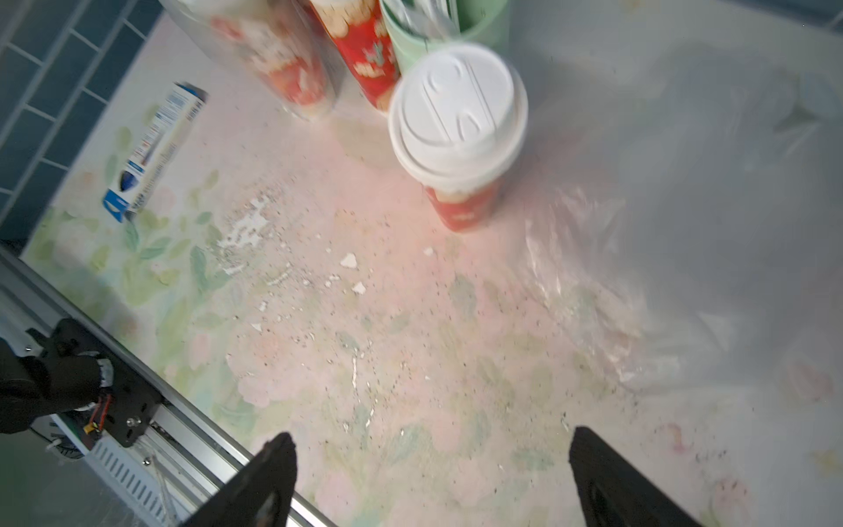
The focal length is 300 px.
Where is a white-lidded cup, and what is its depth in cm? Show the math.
Position in the image: (458, 108)
Edge pixels: (407, 171), (524, 88)
Size in pixels = sqrt((524 - 407)**2 + (171 - 88)**2) = 143 px
Real size ~ 8.7 cm
Depth = focal length * real size / size in pixels = 300 * 8.7 / 143 = 18.3 cm
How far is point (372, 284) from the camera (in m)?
0.37
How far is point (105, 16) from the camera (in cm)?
46.8
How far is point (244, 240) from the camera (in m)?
0.40
